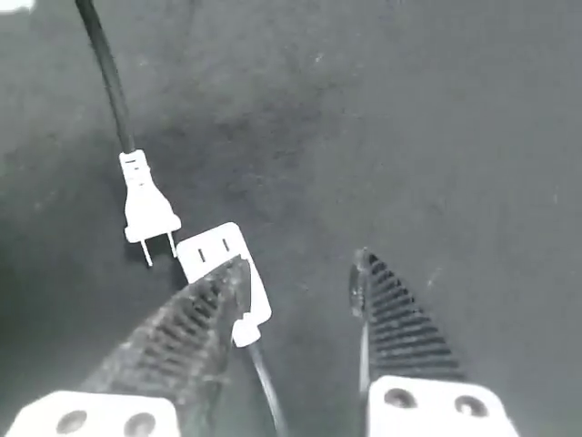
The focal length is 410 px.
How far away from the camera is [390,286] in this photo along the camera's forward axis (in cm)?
11.3

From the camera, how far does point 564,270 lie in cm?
27.3

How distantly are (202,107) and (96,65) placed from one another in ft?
0.176

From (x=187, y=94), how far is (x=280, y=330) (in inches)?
5.15

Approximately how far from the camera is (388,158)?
24.7cm

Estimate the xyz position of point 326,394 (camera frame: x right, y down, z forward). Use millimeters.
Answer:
(21, 93, 212)

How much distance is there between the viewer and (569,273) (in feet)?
0.900

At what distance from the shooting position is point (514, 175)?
274mm

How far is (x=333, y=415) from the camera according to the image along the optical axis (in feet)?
0.694

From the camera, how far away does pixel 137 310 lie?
0.633ft

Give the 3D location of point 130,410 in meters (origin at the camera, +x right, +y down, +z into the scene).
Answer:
(-0.027, 0.034, 0.072)

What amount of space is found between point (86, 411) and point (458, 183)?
0.790 feet

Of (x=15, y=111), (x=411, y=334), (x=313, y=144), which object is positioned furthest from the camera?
(x=313, y=144)

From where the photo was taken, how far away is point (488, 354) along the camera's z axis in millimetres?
245

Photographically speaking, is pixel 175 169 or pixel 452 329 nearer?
pixel 175 169

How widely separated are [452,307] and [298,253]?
9.9 centimetres

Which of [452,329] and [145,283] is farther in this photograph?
[452,329]

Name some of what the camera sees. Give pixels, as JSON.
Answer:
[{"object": "white outlet socket", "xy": [219, 259]}]
